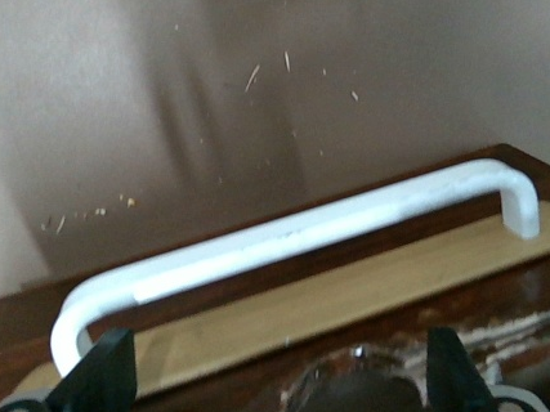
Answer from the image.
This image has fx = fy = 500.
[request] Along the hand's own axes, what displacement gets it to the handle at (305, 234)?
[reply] 0.9 cm to the right, 3.6 cm up and 1.2 cm forward.
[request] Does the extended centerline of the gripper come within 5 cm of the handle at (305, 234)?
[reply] Yes.
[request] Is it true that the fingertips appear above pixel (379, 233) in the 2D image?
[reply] No.
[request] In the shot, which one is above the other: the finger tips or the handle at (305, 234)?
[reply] The handle at (305, 234).
